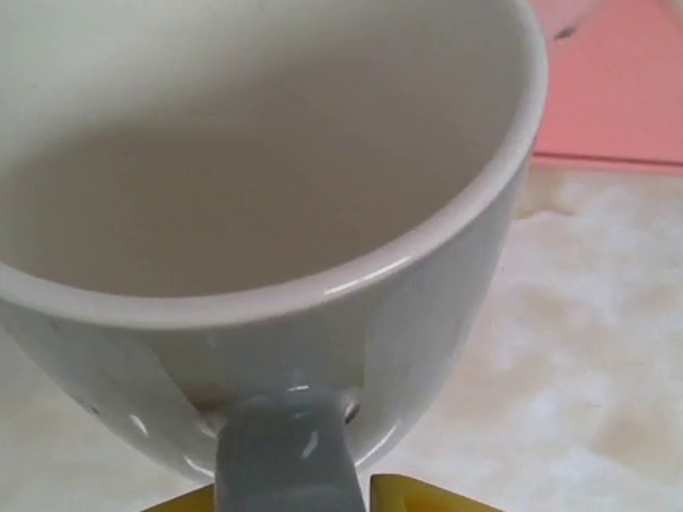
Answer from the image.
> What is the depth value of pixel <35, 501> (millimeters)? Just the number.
207
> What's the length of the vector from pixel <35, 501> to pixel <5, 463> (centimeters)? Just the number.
1.7
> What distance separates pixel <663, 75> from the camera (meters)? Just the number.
0.322
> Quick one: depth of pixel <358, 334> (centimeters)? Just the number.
6.2
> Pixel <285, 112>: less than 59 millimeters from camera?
Nope
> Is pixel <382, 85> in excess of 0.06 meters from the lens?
Yep
